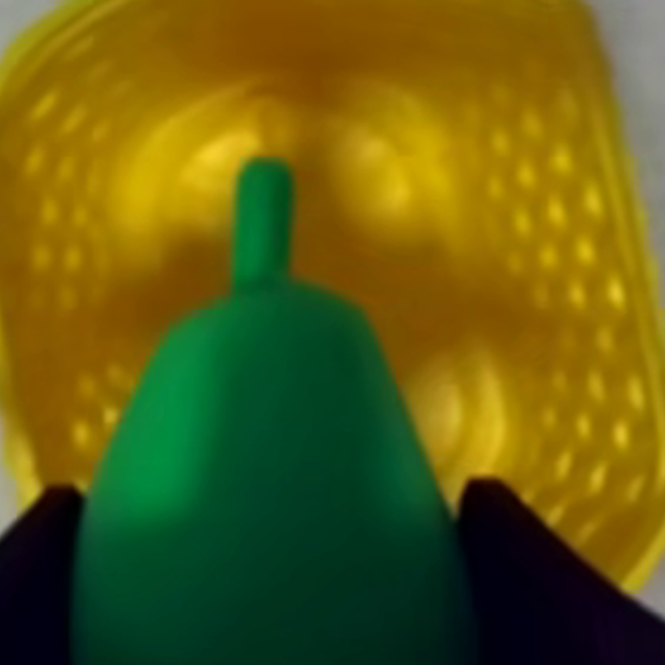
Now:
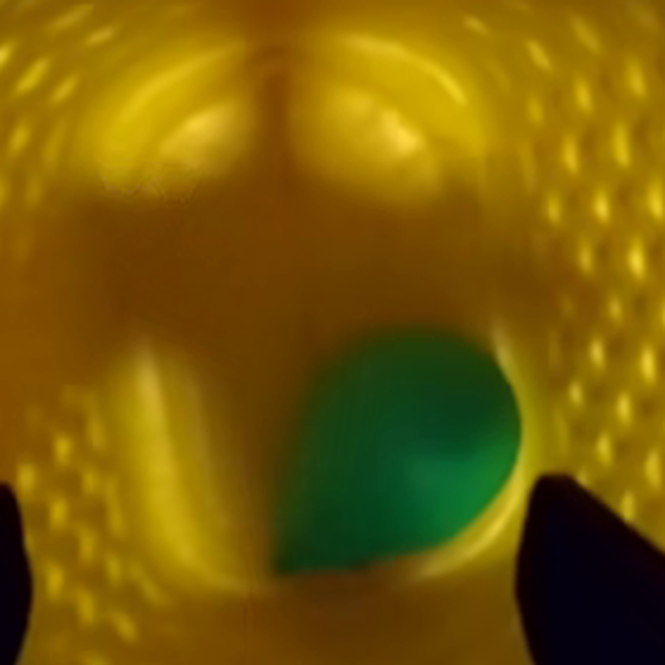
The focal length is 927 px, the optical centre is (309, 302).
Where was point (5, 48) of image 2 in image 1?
[52, 94]
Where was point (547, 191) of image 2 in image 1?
[494, 172]
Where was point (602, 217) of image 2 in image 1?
[535, 181]
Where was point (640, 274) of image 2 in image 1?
[569, 219]
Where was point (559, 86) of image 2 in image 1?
[486, 82]
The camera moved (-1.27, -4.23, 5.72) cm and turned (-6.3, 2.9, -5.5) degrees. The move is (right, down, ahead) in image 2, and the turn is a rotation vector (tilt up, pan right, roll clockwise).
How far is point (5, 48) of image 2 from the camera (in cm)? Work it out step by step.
Same point in image 1: (52, 94)
Lens distortion: too large to triangulate
Depth by eye ≈ 18.1 cm
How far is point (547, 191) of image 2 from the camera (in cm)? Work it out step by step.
Same point in image 1: (494, 172)
Lens distortion: too large to triangulate
Depth by eye ≈ 25.2 cm
